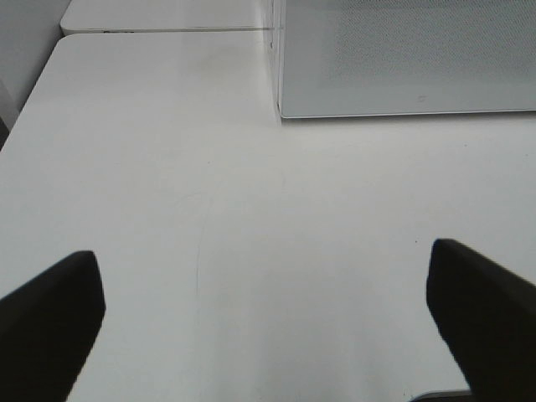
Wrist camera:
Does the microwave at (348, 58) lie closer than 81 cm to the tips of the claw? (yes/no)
yes
